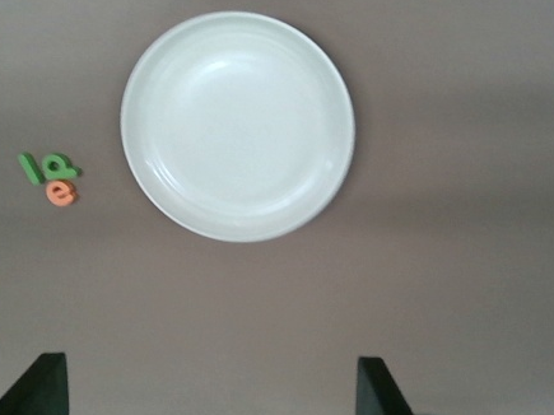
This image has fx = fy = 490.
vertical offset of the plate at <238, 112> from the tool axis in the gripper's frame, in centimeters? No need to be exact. 9cm up.
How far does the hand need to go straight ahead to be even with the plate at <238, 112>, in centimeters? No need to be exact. 28cm.
